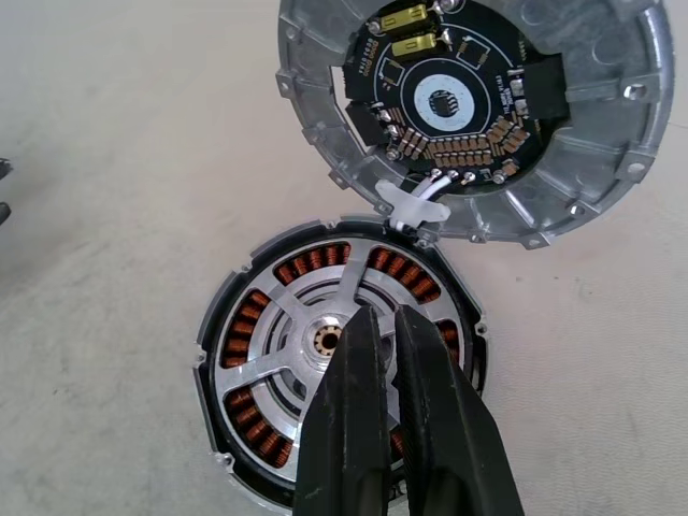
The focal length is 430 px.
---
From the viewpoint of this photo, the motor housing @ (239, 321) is 11 cm away.
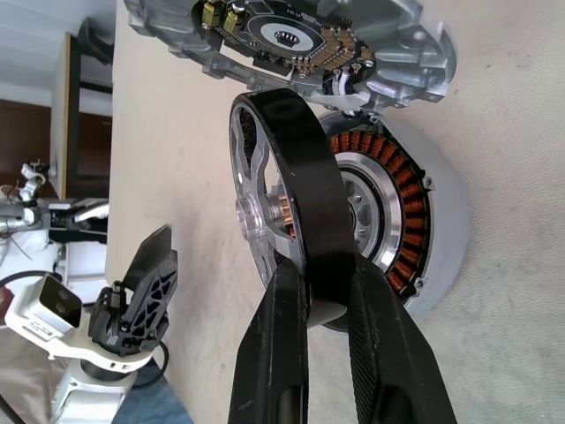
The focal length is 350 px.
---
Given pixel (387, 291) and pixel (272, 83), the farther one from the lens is pixel (272, 83).
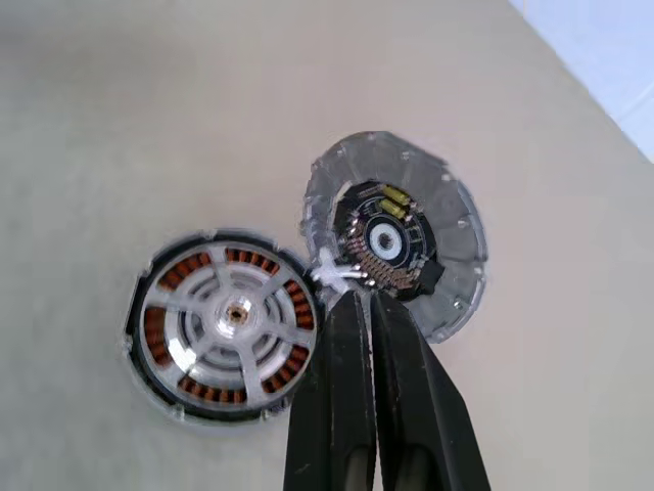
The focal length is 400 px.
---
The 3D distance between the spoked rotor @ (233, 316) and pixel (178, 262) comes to 3 cm.
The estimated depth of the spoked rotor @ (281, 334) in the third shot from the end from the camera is 11 cm.
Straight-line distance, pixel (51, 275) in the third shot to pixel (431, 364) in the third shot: 18 cm.
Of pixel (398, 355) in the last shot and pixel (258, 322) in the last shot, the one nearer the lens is pixel (398, 355) in the last shot.
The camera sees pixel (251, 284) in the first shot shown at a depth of 11 cm.
